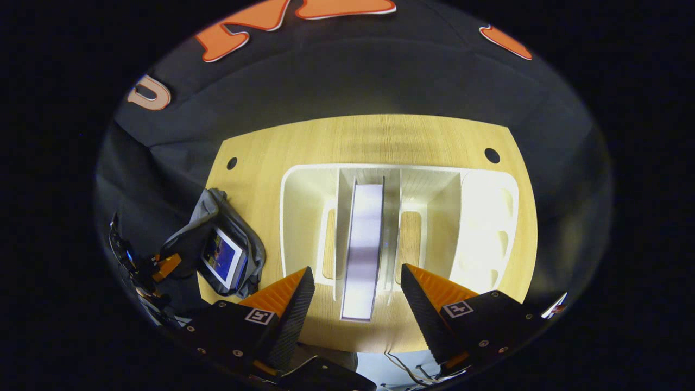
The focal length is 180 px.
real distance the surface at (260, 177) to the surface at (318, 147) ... 21 cm.
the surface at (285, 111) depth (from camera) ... 43 cm.
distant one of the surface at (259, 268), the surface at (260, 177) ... The surface at (260, 177).
